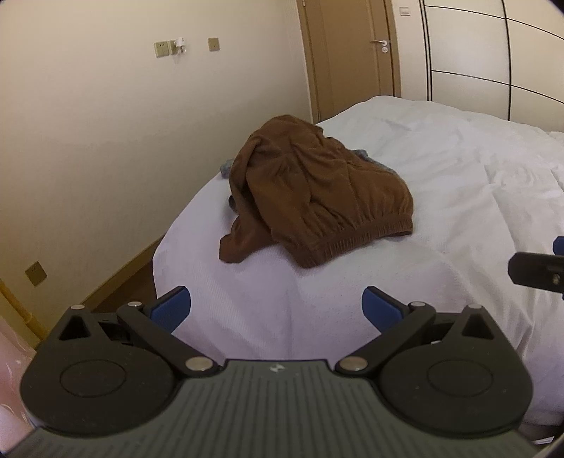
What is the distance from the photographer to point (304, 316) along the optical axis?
9.40 inches

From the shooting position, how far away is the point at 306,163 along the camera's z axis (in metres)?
0.30

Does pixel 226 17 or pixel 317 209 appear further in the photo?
pixel 226 17

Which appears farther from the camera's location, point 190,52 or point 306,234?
point 190,52

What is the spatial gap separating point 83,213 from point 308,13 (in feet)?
8.40

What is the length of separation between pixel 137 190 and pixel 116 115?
44.2 centimetres

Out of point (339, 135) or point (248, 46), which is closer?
point (339, 135)

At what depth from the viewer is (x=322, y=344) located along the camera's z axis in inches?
8.93

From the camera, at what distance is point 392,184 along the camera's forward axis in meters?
0.29

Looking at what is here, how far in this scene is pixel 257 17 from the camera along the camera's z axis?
1.56 metres

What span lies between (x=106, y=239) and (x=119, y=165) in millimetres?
403

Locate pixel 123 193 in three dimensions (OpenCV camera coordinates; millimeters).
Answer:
(-830, -168, 1218)

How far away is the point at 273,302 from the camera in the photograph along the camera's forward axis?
0.26 meters

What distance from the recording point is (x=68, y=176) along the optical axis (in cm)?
92.9

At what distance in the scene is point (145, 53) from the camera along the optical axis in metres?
1.03

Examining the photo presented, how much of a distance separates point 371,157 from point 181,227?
447 mm

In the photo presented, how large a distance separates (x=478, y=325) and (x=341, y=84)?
8.689 ft

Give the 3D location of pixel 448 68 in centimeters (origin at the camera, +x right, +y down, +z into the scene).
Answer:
(154.5, -140.8, 161.1)

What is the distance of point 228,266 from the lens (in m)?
0.30

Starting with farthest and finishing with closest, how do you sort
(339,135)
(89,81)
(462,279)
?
(89,81)
(339,135)
(462,279)

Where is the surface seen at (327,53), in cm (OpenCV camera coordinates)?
(49.8, -168.3, 209.0)

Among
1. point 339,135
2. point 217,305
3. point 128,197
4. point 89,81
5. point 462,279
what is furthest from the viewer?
point 128,197

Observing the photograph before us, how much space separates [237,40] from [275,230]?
6.037 feet
